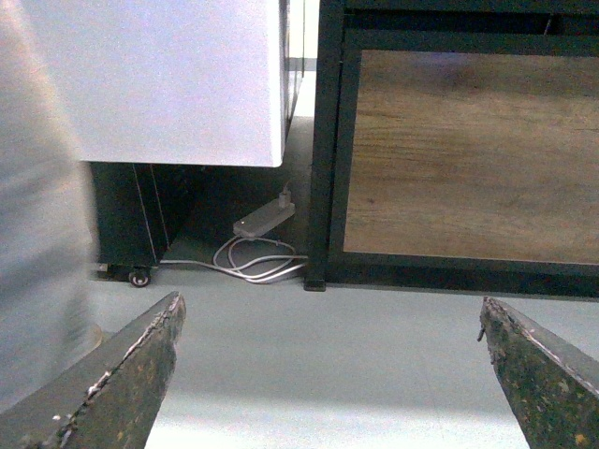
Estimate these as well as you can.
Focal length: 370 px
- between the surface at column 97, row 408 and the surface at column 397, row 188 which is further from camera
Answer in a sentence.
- From the camera's viewpoint, the farther of the surface at column 97, row 408 and the surface at column 397, row 188 is the surface at column 397, row 188.
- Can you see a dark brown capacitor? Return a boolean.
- False
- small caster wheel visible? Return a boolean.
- True
